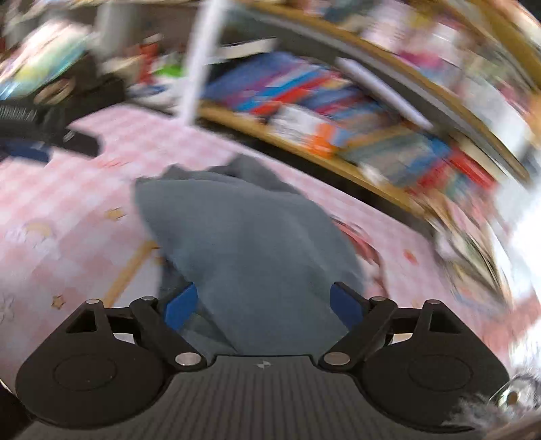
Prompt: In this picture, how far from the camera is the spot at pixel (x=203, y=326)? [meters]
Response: It's roughly 0.218 meters from the lens.

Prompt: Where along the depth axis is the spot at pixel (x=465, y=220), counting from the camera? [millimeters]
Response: I'd estimate 453 millimeters.

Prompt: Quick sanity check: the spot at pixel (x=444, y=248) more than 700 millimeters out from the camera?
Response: No.

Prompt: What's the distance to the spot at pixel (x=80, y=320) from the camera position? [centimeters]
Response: It's 6.6 centimeters away.

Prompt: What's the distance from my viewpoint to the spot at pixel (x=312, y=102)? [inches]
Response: Maybe 21.0 inches.

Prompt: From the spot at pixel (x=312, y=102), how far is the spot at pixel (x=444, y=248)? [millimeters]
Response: ~443 millimeters

